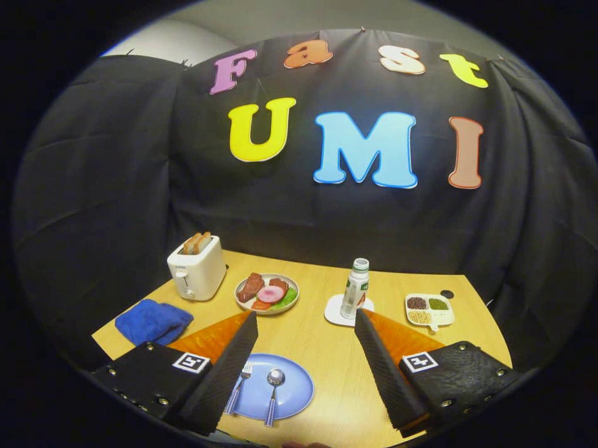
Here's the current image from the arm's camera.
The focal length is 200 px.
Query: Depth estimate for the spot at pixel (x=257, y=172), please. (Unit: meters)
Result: Maybe 0.772 meters.
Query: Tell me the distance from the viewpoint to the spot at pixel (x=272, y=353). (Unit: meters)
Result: Close to 0.381 meters.
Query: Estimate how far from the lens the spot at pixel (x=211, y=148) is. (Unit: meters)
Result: That's 0.810 meters.
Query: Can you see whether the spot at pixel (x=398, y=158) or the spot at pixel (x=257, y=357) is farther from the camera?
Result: The spot at pixel (x=398, y=158), I'd say.
